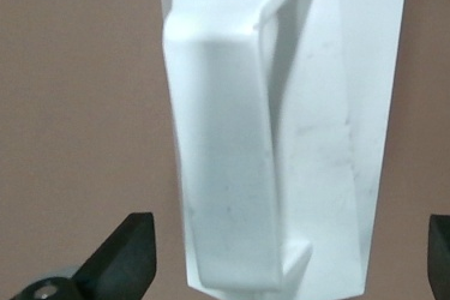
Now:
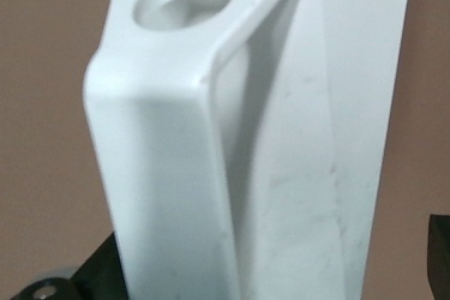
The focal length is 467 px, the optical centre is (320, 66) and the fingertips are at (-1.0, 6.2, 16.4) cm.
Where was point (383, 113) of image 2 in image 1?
[387, 86]
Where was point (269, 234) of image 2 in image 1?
[295, 175]
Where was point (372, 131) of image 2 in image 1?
[379, 95]
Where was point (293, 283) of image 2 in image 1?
[315, 220]
